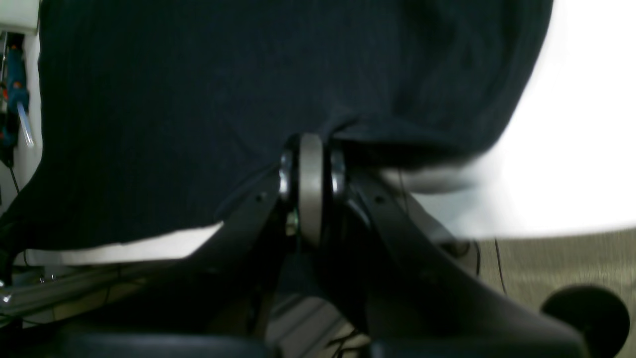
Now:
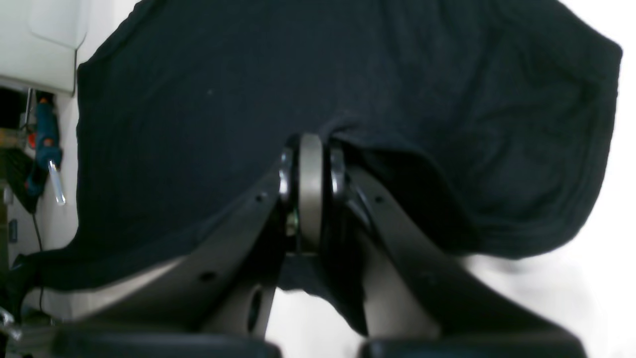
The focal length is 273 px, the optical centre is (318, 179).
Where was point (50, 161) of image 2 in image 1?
[19, 103]
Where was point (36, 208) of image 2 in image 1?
[13, 161]
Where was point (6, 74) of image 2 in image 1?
out of view
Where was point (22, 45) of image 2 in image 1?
out of view
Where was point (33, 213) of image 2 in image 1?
[10, 166]
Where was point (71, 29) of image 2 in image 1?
out of view
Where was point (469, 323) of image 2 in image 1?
on the gripper
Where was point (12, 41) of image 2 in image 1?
out of view
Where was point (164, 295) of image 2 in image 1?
on the gripper
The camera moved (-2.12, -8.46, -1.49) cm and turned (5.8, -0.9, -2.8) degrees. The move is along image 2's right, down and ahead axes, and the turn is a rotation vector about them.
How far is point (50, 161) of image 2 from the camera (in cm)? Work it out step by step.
Same point in image 1: (19, 103)
Lens distortion: too large to triangulate
Estimated depth ~ 56.3 cm
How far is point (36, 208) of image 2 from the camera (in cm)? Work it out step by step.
Same point in image 1: (13, 161)
Lens distortion: too large to triangulate
Estimated depth ~ 64.6 cm
